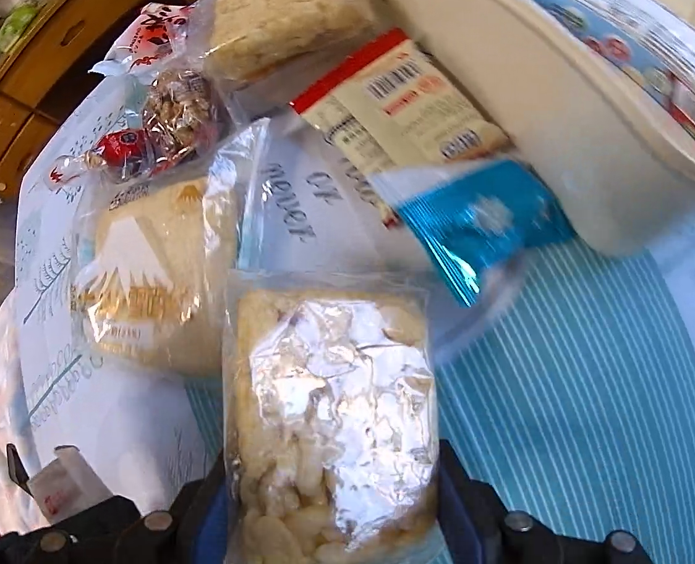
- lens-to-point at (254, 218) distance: 7.2 inches
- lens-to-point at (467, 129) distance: 5.9 inches
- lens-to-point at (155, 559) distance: 2.0 inches
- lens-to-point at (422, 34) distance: 6.3 inches
